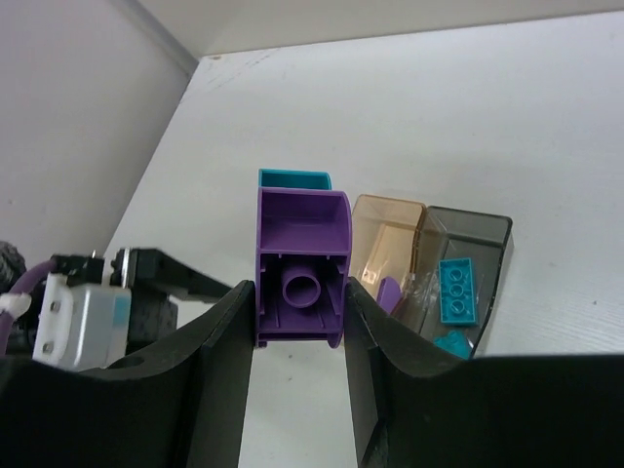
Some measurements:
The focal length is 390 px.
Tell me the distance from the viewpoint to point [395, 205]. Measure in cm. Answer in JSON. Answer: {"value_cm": 41.2}
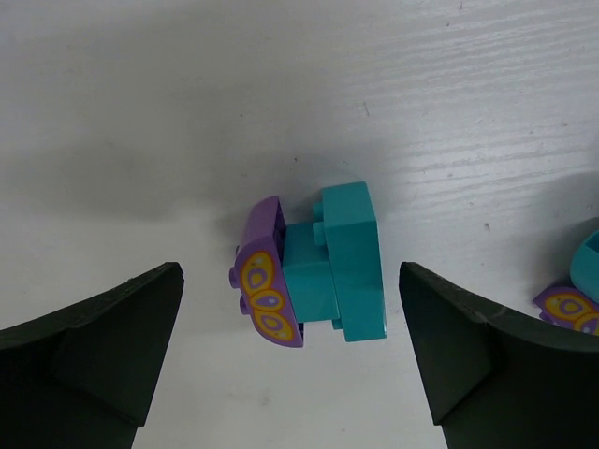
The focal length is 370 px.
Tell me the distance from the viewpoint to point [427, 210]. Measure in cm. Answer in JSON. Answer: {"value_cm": 16.3}
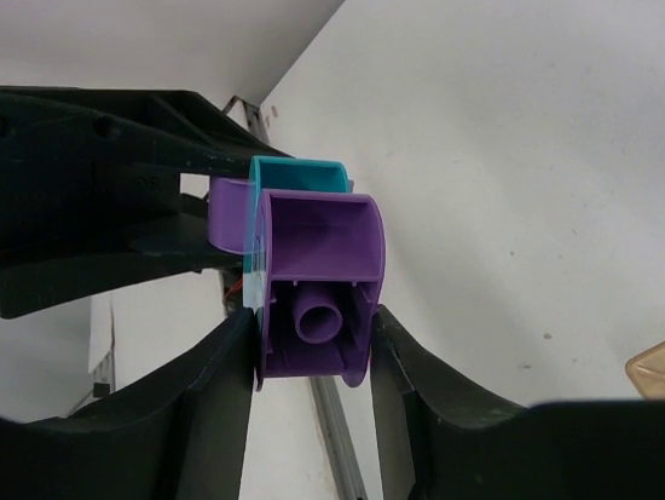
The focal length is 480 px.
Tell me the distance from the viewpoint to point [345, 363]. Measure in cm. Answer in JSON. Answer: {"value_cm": 14.4}
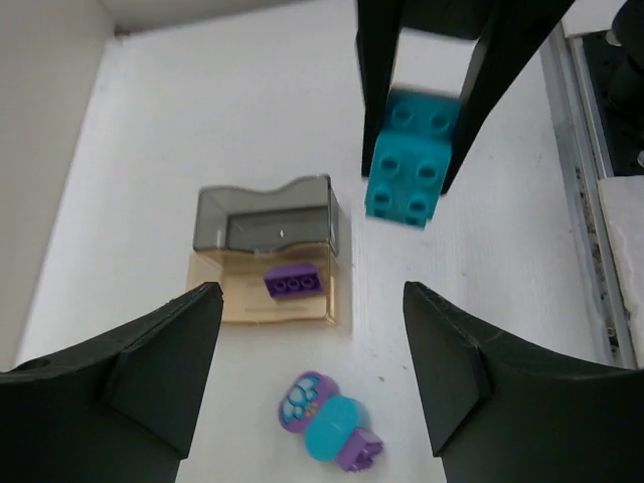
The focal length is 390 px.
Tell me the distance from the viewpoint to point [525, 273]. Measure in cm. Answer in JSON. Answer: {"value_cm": 41.8}
